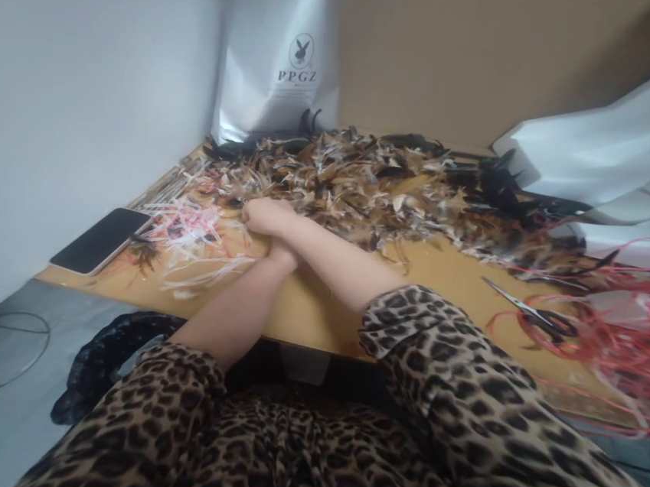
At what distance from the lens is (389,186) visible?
0.471 meters

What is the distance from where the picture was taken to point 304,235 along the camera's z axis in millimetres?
309

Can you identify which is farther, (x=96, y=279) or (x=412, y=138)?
(x=412, y=138)

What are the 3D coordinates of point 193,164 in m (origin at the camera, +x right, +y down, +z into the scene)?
(-0.303, -0.247, 0.508)

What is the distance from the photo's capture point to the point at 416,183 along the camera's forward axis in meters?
0.462

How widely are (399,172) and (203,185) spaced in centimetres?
37.7

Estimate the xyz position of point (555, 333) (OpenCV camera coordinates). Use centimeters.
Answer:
(31.5, 17.3, 44.7)

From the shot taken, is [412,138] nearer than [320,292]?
No

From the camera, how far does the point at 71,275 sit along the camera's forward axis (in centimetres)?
27.2

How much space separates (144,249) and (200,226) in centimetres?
10.2

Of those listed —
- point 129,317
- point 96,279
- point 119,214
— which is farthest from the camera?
point 129,317

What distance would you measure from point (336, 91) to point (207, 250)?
56.8cm

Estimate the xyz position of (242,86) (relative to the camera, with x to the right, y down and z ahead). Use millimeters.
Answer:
(-167, -429, 470)

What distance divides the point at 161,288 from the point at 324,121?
60.8 cm

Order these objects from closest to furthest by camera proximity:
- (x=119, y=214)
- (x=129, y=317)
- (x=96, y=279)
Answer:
(x=96, y=279)
(x=119, y=214)
(x=129, y=317)

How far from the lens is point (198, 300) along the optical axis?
31.0 centimetres

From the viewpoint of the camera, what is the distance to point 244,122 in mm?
520

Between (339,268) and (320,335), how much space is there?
14.3cm

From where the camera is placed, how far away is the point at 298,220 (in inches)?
13.00

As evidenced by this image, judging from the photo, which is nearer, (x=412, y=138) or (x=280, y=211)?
(x=280, y=211)

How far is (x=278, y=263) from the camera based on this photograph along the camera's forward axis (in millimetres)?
332

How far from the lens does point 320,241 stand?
0.303 meters

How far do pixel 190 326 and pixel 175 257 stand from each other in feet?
0.541
